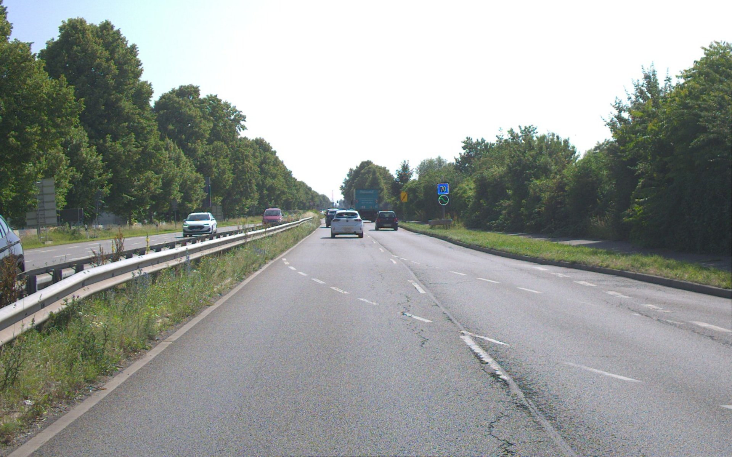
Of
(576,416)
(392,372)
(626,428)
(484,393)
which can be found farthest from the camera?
(392,372)

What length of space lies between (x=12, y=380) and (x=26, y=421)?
477mm

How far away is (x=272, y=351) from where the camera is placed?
13.8 metres

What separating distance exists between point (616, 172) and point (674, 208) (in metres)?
19.7

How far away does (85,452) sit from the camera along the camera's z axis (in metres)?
8.04

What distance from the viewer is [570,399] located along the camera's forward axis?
10.6 m

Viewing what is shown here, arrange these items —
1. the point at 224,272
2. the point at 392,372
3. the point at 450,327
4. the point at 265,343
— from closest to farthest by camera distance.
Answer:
the point at 392,372
the point at 265,343
the point at 450,327
the point at 224,272

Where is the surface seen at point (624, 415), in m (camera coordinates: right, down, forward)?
(1.97, 1.44, 9.87)

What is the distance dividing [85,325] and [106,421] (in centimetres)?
336

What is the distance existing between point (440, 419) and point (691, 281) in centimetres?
1782

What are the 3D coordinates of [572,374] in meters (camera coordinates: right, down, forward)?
(1.96, 1.40, 12.24)

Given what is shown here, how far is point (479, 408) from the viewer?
1012cm

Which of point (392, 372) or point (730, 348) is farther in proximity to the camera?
point (730, 348)

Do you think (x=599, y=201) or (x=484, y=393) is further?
(x=599, y=201)

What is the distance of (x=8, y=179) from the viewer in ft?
239

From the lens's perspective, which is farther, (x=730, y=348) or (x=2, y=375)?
(x=730, y=348)

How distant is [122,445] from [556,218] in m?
57.3

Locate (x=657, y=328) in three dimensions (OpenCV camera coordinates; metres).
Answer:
(3.92, 1.39, 17.42)

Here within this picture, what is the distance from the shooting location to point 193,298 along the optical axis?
17971 millimetres

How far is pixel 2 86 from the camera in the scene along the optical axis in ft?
199

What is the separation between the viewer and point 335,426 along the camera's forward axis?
9175 mm

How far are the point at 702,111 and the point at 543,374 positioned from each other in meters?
23.5

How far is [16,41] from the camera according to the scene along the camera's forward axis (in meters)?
72.9
